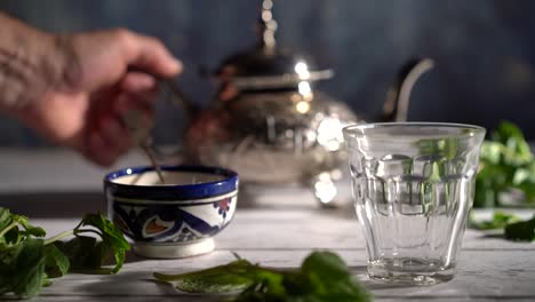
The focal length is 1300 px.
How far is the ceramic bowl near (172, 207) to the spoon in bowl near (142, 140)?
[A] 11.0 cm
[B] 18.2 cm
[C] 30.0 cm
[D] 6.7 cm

[B]

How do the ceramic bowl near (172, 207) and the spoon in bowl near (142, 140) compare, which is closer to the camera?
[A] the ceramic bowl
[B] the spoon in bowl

[A]

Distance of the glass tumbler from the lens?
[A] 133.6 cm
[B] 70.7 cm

[B]

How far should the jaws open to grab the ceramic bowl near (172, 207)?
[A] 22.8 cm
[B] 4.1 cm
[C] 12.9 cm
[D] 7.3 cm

[D]

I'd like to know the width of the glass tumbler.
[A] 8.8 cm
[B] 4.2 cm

[A]

